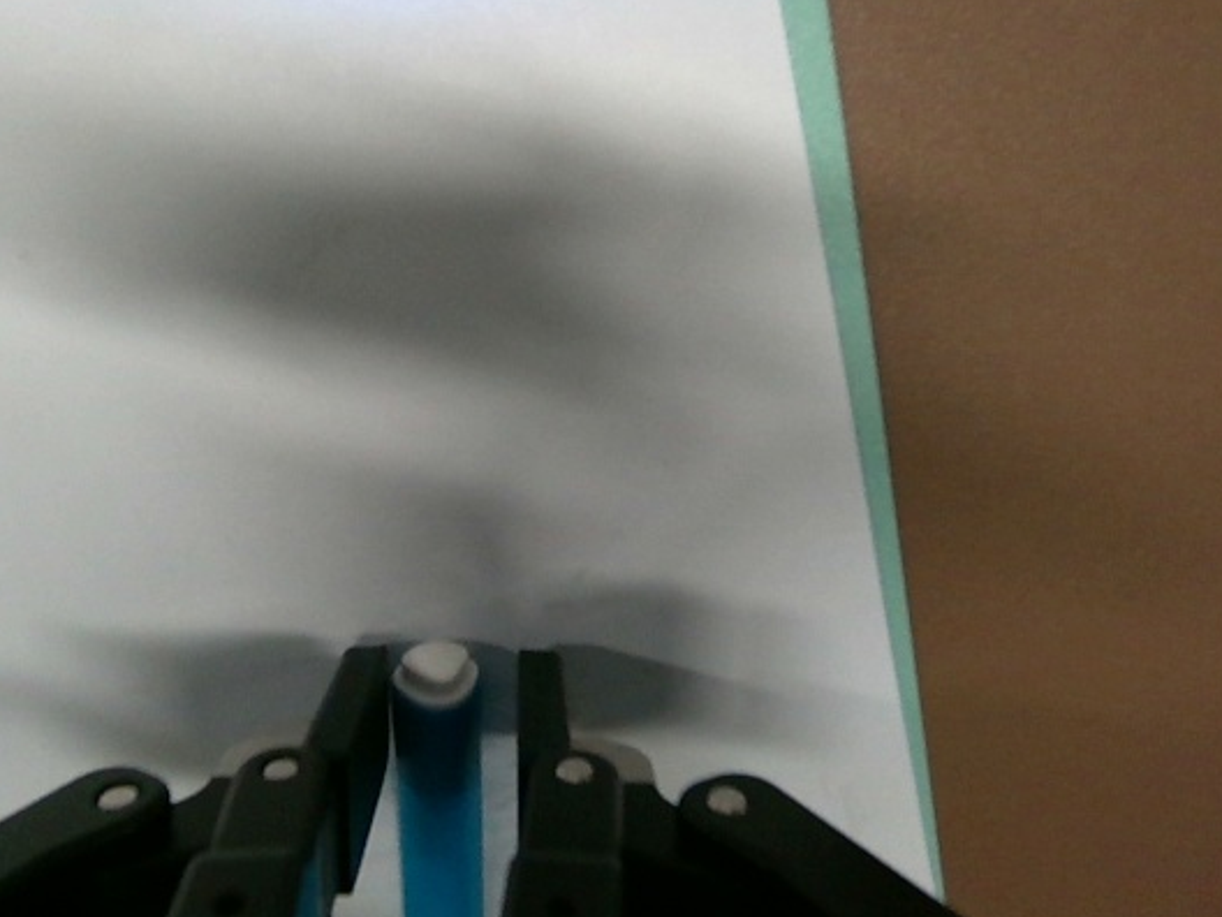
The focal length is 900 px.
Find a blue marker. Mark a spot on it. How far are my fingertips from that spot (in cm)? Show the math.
Where the fingertips would meet: pixel (458, 707), depth ~ 16.4 cm
Blue marker: pixel (436, 707), depth ~ 15.1 cm
Forward = object depth - fingertip depth = 15.1 - 16.4 = -1.3 cm
Right of the fingertips ~ -0.3 cm
Down from the fingertips ~ -0.5 cm
Total distance = sqrt(forward**2 + right**2 + down**2) = sqrt((-1.3)**2 + (-0.3)**2 + (-0.5)**2) = 1.4 cm
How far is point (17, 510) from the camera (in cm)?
15.5
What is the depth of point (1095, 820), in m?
0.181
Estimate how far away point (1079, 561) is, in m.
0.166
